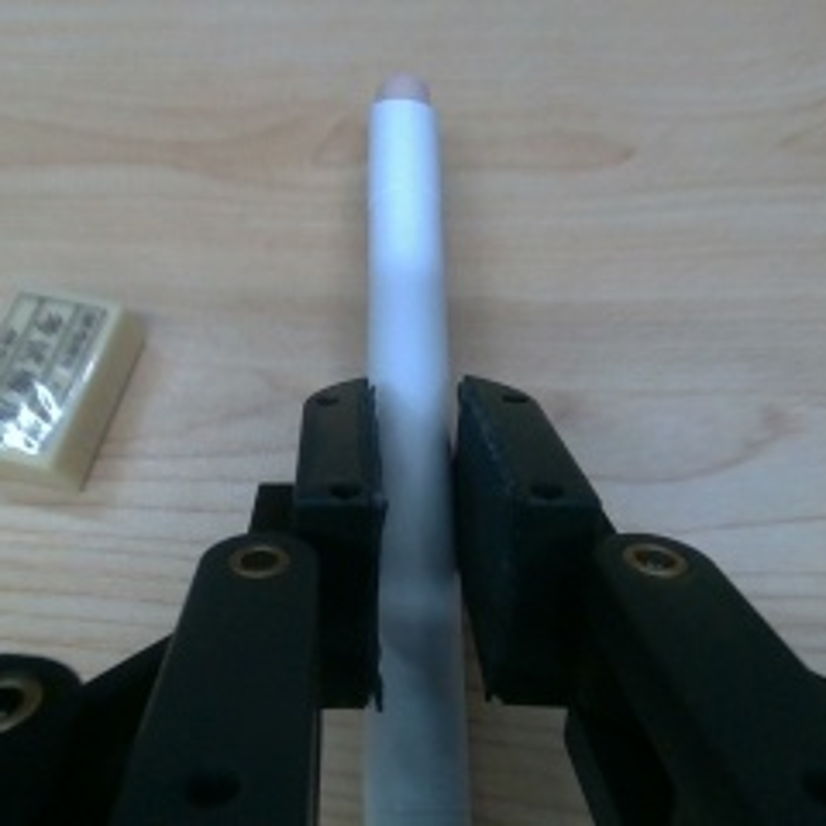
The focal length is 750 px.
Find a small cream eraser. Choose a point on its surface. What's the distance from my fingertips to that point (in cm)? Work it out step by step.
Where the fingertips would meet: pixel (398, 455), depth ~ 11.2 cm
Small cream eraser: pixel (43, 380), depth ~ 12.5 cm
Ahead = object depth - fingertip depth = 12.5 - 11.2 = 1.3 cm
Right of the fingertips ~ -5.8 cm
Down from the fingertips ~ -1.2 cm
Distance = sqrt(ahead**2 + right**2 + down**2) = sqrt(1.3**2 + (-5.8)**2 + (-1.2)**2) = 6.1 cm
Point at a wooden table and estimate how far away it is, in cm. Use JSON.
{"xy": [727, 208], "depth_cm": 14.1}
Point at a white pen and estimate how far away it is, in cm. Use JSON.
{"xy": [407, 259], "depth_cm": 11.7}
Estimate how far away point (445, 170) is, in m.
0.152
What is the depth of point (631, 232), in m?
0.141
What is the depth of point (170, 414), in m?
0.134
